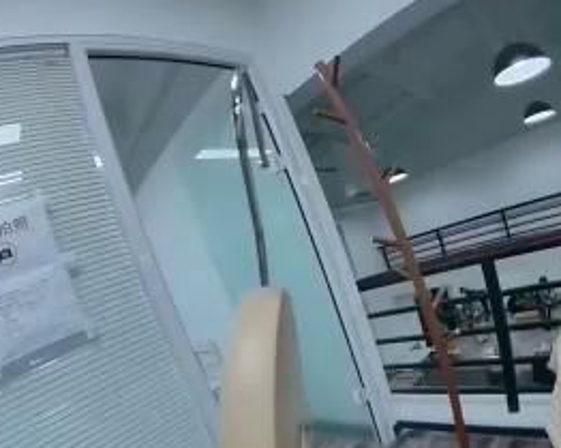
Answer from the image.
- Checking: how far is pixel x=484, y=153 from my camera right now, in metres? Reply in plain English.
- Depth: 6.6m.
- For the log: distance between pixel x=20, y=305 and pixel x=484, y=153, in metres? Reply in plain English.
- Around 7.9m.
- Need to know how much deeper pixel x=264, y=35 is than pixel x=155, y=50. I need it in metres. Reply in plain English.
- Pixel x=264, y=35 is farther by 0.6m.
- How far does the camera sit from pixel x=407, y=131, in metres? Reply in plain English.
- Its depth is about 6.9m.
